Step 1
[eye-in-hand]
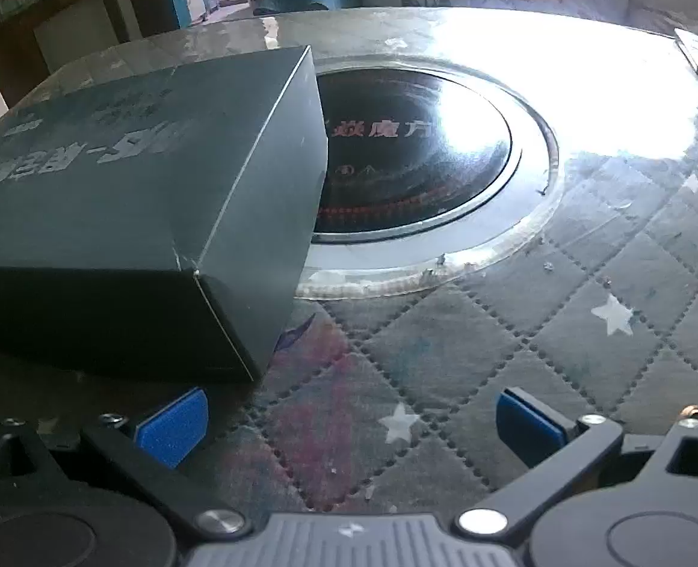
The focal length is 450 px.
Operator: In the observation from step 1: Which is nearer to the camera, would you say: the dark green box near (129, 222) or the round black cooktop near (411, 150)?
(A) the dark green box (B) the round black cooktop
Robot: (A)
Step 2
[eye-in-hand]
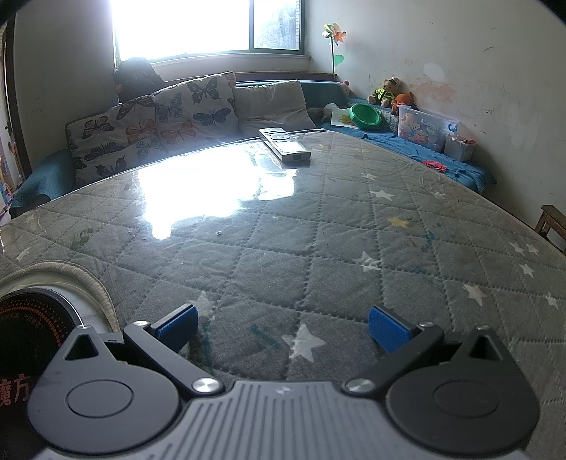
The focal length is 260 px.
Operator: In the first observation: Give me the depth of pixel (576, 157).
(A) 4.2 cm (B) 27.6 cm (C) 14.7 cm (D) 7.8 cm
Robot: (B)
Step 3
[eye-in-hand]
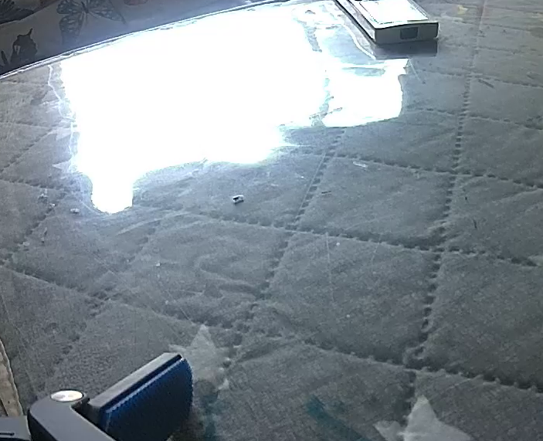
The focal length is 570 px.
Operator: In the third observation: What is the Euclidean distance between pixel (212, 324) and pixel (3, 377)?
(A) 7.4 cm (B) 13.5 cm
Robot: (A)
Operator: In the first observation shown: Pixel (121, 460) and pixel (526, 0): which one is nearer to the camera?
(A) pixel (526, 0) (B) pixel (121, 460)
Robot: (B)
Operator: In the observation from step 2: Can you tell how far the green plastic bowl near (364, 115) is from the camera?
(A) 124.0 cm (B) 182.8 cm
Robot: (B)
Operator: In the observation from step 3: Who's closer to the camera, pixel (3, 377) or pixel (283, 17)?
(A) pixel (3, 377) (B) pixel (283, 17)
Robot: (A)
